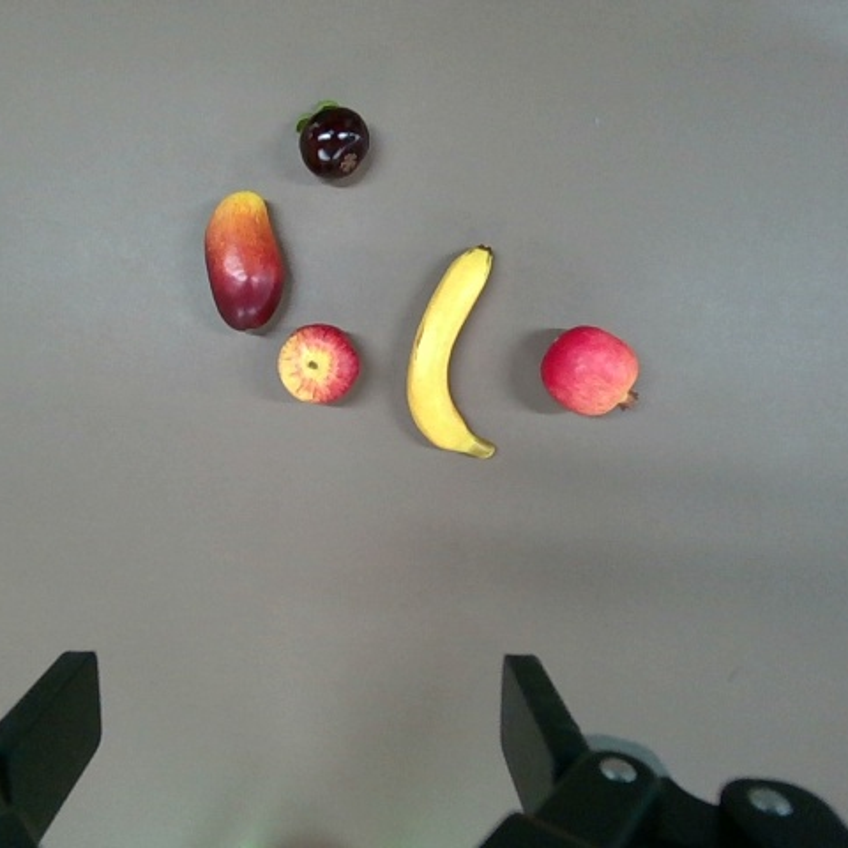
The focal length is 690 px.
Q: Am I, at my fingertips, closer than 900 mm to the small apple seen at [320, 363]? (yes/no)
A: yes
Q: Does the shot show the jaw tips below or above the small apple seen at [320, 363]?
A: below
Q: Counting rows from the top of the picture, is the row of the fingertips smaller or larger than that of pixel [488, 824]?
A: smaller
